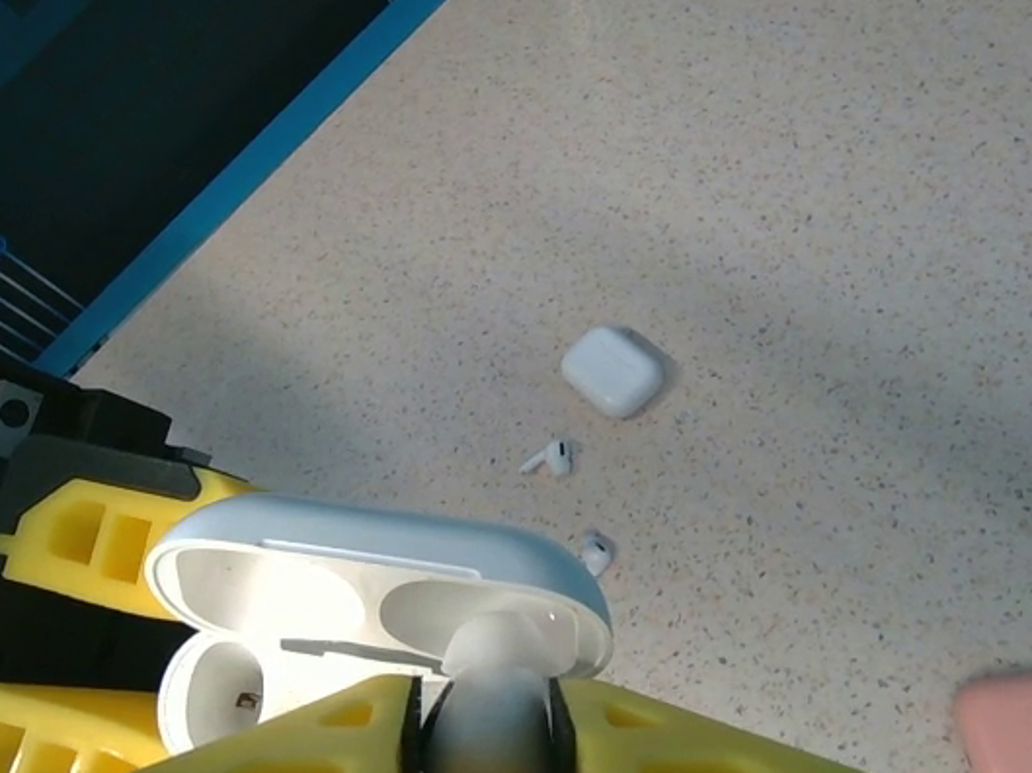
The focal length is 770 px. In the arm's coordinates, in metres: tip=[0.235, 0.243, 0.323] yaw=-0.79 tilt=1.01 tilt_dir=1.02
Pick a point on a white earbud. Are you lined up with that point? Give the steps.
White earbud: at (490, 746)
Where the gripper would land, going straight down: (488, 715)
Offset right in the image ≈ 0.004 m
Offset up in the image ≈ -0.005 m
Image right, in the arm's axes = (cos(yaw), sin(yaw)) = (cos(-0.79), sin(-0.79)) = (0.704, -0.710)
Image up, in the arm's axes = (-sin(yaw), cos(yaw)) = (0.710, 0.704)
Move = offset right × image right + offset up × image up = 0.004 × (0.704, -0.710) + (-0.005) × (0.710, 0.704) = (-0.001, -0.006) m
Goal = tip + move = (0.235, 0.243) + (-0.001, -0.006) = (0.234, 0.237) m
Length of the move = √((-0.001)² + (-0.006)²) = 0.006 m
Lined up (within 0.02 m)? 0.006 < 0.02, so yes
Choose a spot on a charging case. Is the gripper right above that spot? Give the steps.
Charging case: at (338, 590)
Where the gripper would land, going straight down: (488, 715)
Offset right in the image ≈ -0.016 m
Offset up in the image ≈ 0.014 m
Image right, in the arm's axes = (cos(yaw), sin(yaw)) = (cos(-0.79), sin(-0.79)) = (0.704, -0.710)
Image up, in the arm's axes = (-sin(yaw), cos(yaw)) = (0.710, 0.704)
Move = offset right × image right + offset up × image up = -0.016 × (0.704, -0.710) + 0.014 × (0.710, 0.704) = (-0.001, 0.021) m
Goal = tip + move = (0.235, 0.243) + (-0.001, 0.021) = (0.234, 0.264) m
Length of the move = √((-0.001)² + 0.021²) = 0.021 m
Lined up (within 0.02 m)? 0.021 ≥ 0.02, so no
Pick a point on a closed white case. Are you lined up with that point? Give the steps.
Closed white case: at (615, 371)
Where the gripper would land, going straight down: (488, 715)
Offset right in the image ≈ -0.024 m (as if seen from straight overhead; perspective puts the point's pixel right of the landing spot)
Offset up in the image ≈ 0.235 m
Image right, in the arm's axes = (cos(yaw), sin(yaw)) = (cos(-0.79), sin(-0.79)) = (0.704, -0.710)
Image up, in the arm's axes = (-sin(yaw), cos(yaw)) = (0.710, 0.704)
Move = offset right × image right + offset up × image up = -0.024 × (0.704, -0.710) + 0.235 × (0.710, 0.704) = (0.150, 0.182) m
Goal = tip + move = (0.235, 0.243) + (0.150, 0.182) = (0.385, 0.425) m
Length of the move = √(0.150² + 0.182²) = 0.236 m
Lined up (within 0.02 m)? 0.236 ≥ 0.02, so no
